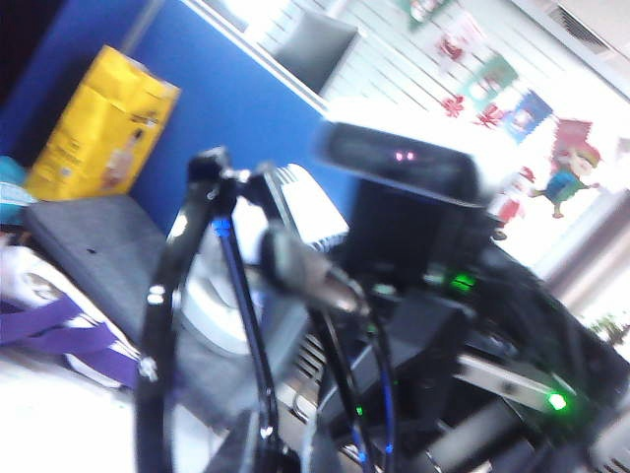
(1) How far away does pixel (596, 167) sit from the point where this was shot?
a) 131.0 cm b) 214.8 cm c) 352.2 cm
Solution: b
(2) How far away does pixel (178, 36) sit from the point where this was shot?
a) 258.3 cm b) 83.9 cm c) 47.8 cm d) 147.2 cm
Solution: b
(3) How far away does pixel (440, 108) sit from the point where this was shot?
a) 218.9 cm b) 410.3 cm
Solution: a
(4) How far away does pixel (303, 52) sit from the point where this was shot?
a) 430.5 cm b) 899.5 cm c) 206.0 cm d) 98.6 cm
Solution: d
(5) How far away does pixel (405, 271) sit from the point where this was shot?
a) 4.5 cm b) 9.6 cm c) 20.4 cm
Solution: c
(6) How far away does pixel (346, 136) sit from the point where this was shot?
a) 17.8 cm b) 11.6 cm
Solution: a
